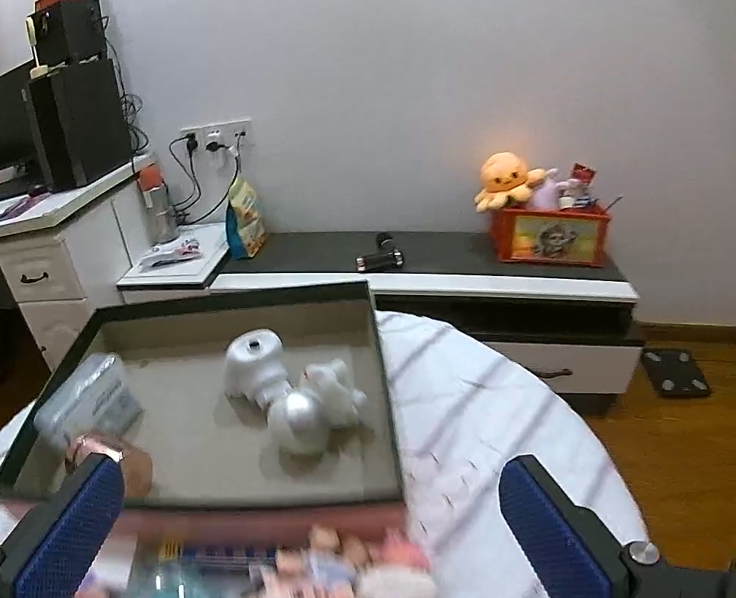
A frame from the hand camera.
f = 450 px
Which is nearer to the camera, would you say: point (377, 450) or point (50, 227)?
point (377, 450)
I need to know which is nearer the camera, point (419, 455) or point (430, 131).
point (419, 455)
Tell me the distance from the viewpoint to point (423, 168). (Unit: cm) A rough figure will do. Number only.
133
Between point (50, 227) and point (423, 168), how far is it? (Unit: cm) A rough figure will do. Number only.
106
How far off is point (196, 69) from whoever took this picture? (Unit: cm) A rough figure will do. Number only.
120
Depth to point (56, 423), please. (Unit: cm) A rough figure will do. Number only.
26
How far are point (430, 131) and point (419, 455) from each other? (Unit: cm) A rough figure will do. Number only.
114
